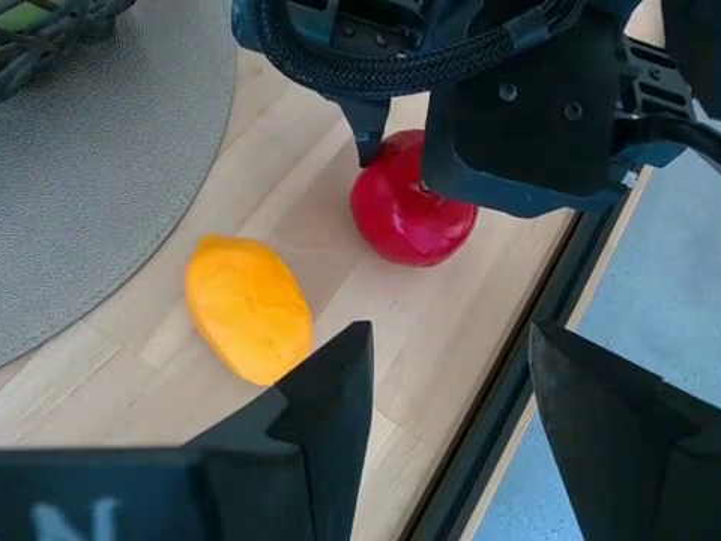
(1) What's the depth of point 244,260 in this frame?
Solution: 22.5 centimetres.
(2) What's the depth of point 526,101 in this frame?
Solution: 13.5 centimetres.
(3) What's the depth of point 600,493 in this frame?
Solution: 7.1 centimetres.
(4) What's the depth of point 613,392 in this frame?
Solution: 6.7 centimetres.
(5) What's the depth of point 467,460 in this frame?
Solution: 25.5 centimetres.
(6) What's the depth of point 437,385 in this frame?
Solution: 27.4 centimetres.
